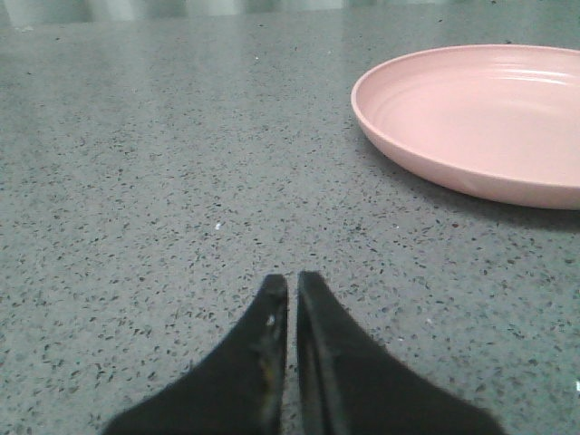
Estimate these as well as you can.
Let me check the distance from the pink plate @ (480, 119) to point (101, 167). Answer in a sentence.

Going straight from the pink plate @ (480, 119) to point (101, 167) covers 24.8 centimetres.

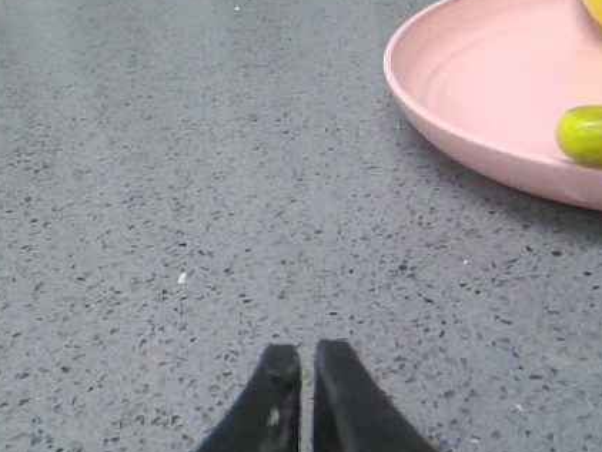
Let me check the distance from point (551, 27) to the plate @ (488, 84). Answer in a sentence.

Going straight from point (551, 27) to the plate @ (488, 84) covers 6.1 centimetres.

